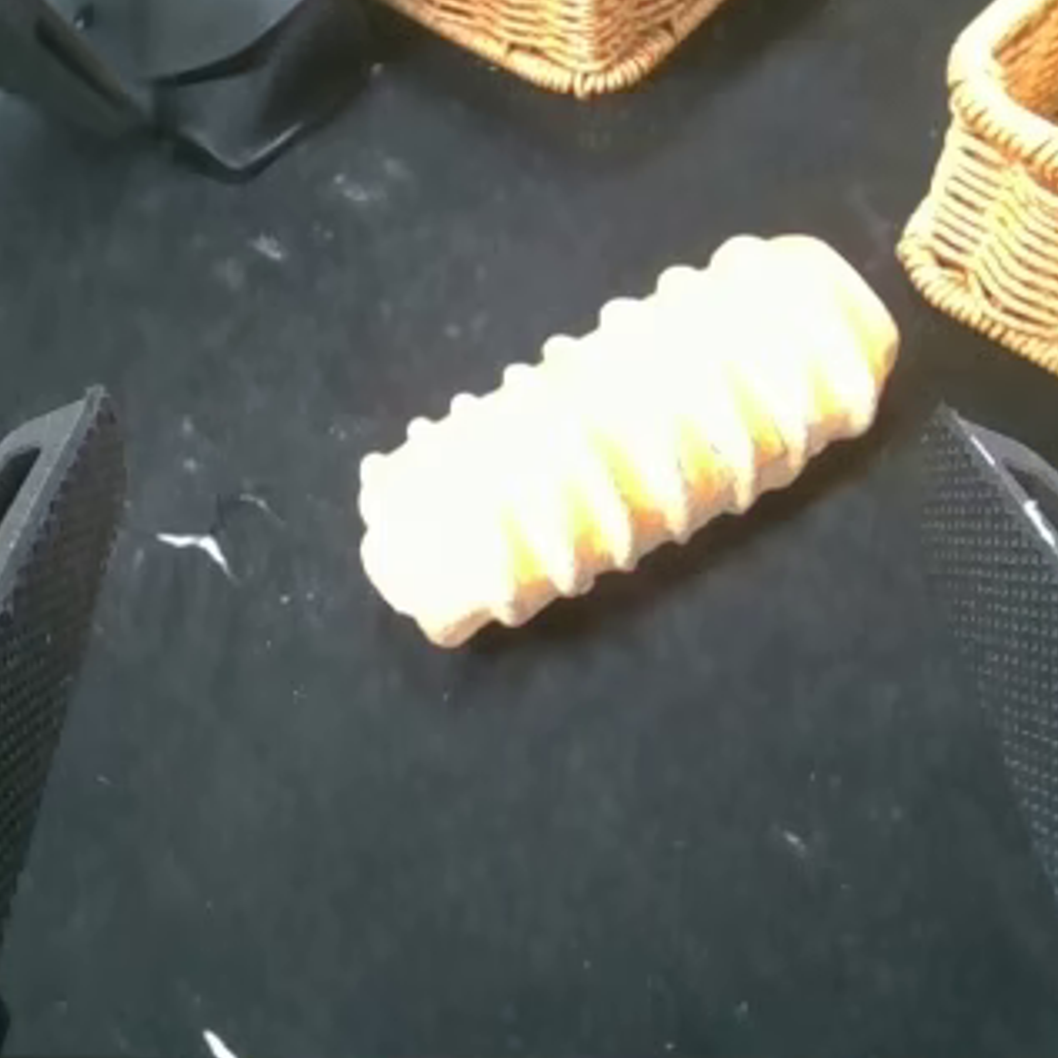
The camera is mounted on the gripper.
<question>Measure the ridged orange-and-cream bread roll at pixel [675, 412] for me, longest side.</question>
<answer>145mm</answer>
